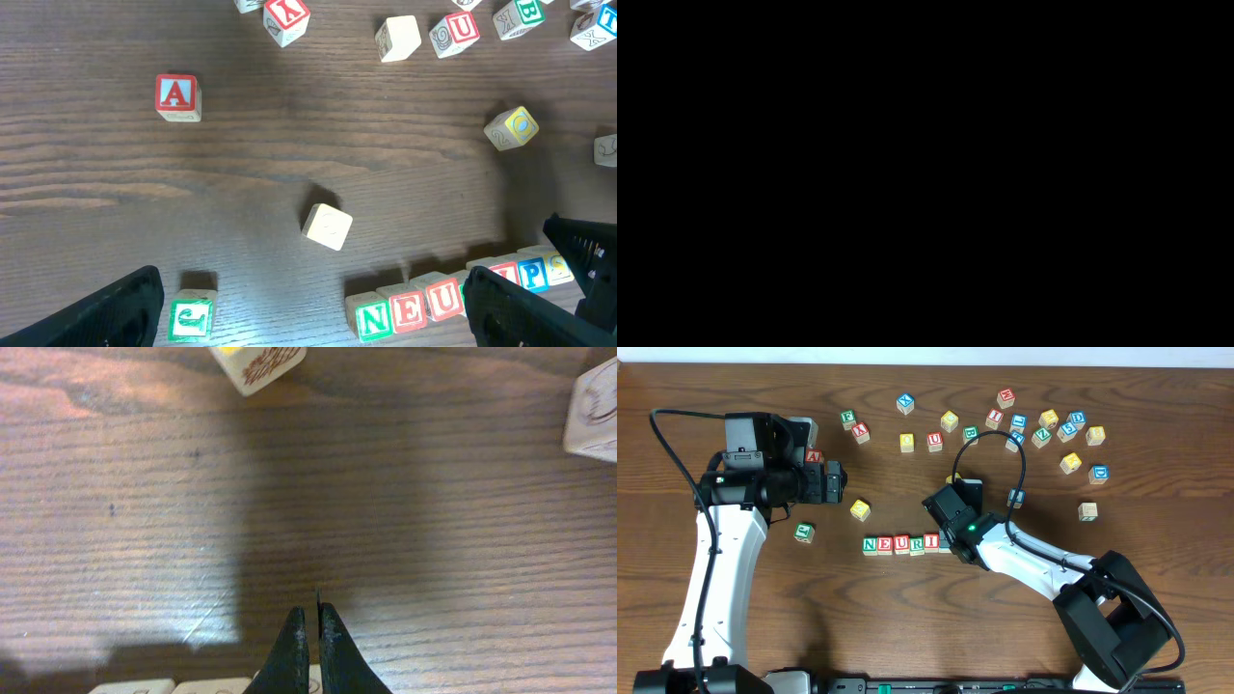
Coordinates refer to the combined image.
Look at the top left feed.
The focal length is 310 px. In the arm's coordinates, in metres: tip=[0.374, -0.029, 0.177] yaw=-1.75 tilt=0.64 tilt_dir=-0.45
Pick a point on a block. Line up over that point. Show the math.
Block: at (178, 99)
Spot straight below the gripper: (267, 243)
Gap right in the picture: about -0.076 m
Gap up in the picture: about 0.113 m
Picture right, in the arm's axes = (cos(yaw), sin(yaw)) = (cos(-1.75), sin(-1.75)) = (-0.178, -0.984)
Picture up, in the arm's axes = (-sin(yaw), cos(yaw)) = (0.984, -0.178)
Move = gap right * picture right + gap up * picture up = -0.076 * (-0.178, -0.984) + 0.113 * (0.984, -0.178) = (0.125, 0.055) m
New position = tip + move = (0.374, -0.029) + (0.125, 0.055) = (0.499, 0.026) m
Length of the move = sqrt(0.125^2 + 0.055^2) = 0.137 m
Lined up before moving (within 0.02 m)? 0.137 >= 0.02, so no
